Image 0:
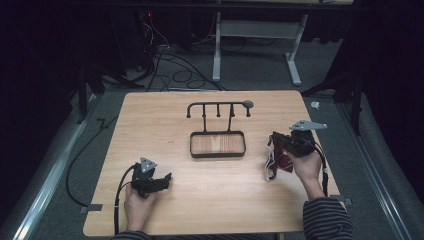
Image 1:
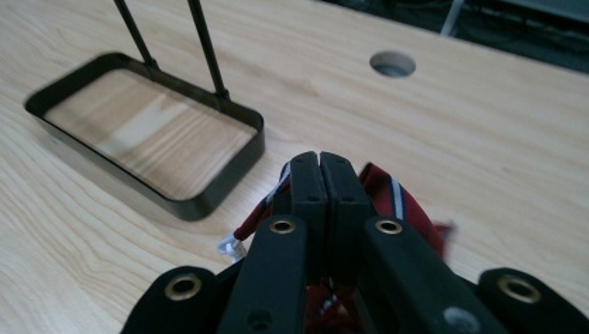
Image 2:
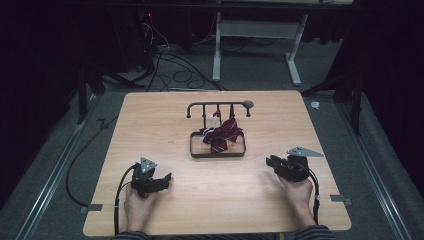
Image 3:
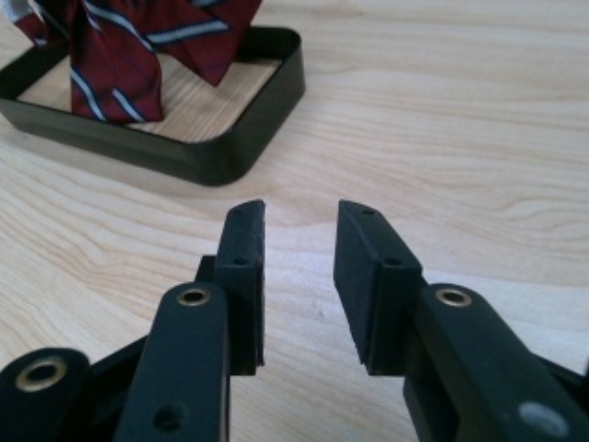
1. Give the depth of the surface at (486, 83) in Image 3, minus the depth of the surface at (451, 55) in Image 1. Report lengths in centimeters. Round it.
-13
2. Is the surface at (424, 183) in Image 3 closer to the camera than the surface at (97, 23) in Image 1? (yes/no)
Yes
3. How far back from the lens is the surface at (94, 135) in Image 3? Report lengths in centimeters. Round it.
21
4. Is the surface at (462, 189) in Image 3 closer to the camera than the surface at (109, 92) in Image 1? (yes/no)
Yes
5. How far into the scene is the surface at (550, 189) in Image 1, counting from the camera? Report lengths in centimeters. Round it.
24
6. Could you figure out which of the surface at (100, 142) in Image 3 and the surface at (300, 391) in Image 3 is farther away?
surface at (100, 142) in Image 3
